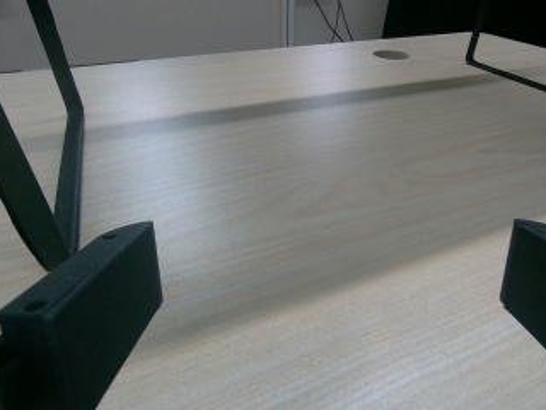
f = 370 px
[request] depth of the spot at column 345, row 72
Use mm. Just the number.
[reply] 582
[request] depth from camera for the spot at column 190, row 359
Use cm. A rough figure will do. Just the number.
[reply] 19
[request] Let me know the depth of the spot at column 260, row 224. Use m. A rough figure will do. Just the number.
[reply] 0.27
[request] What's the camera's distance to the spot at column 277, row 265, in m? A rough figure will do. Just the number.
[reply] 0.24
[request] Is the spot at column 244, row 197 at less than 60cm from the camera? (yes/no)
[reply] Yes
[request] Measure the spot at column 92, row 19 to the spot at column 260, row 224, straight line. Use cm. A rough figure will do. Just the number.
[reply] 134
